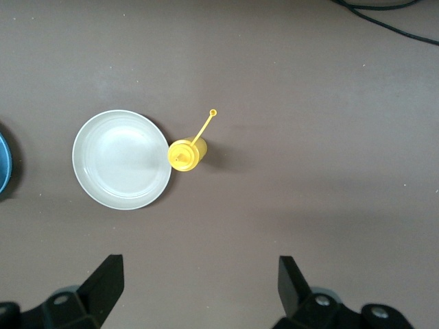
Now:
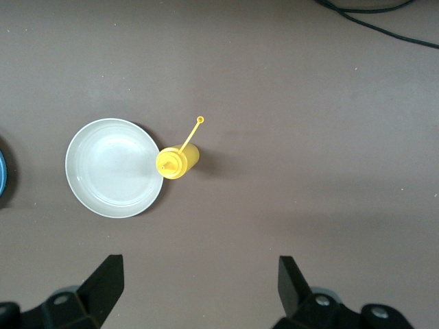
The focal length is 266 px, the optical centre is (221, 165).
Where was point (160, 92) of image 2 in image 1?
[169, 85]
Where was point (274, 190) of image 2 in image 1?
[280, 184]
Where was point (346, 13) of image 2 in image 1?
[355, 9]
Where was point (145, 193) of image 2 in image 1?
[152, 185]
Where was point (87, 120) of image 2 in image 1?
[94, 111]
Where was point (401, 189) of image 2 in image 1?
[404, 184]
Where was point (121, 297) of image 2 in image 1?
[126, 288]
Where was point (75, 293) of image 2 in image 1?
on the gripper
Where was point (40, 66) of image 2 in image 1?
[46, 55]
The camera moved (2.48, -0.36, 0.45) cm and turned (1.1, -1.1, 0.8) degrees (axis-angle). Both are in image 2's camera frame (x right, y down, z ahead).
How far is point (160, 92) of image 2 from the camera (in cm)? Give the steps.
Same point in image 1: (169, 85)
Lens distortion: small
Corrected for the turn = (169, 85) rotated by (-1.1, 1.1, -0.8) degrees = (173, 92)
Disparity in x = 173 - 160 = 13 px
Pixels from centre = 173 - 221 = -48 px
Depth = (focal length * move right - pixels from centre * move ahead) / disparity = (266 * 2.48 - (-48) * 0.45) / 13 = (659.68 - (-21.6)) / 13 = 681.28 / 13 = 52.4 cm
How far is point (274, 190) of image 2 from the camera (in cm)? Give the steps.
Same point in image 1: (280, 184)
Lens distortion: small
Corrected for the turn = (280, 184) rotated by (-1.1, 1.1, -0.8) degrees = (286, 188)
Disparity in x = 286 - 274 = 12 px
Pixels from centre = 286 - 221 = 65 px
Depth = (focal length * move right - pixels from centre * move ahead) / disparity = (266 * 2.48 - 65 * 0.45) / 12 = (659.68 - 29.25) / 12 = 630.43 / 12 = 52.5 cm
